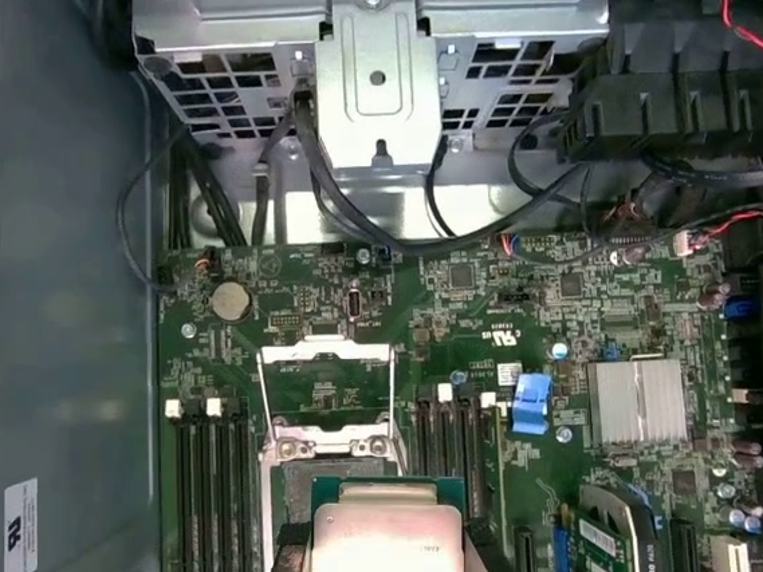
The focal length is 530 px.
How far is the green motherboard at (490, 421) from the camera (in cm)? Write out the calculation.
Actual size ≈ 29.5 cm
Edge pixels: (161, 409), (736, 430)
Size in the image = sqrt((736 - 161)^2 + (430 - 409)^2) = 575 px
Distance from the camera = focal length * actual size / size in the image = 530 * 29.5 / 575 = 27.2 cm
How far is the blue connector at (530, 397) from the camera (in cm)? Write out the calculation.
Actual size ≈ 3.0 cm
Edge pixels: (528, 433), (533, 374)
Size in the image = sqrt((533 - 528)^2 + (433 - 374)^2) = 59 px
Distance from the camera = focal length * actual size / size in the image = 530 * 3.0 / 59 = 26.9 cm
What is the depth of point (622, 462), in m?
0.272
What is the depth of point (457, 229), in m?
0.299
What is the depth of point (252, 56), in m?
0.220
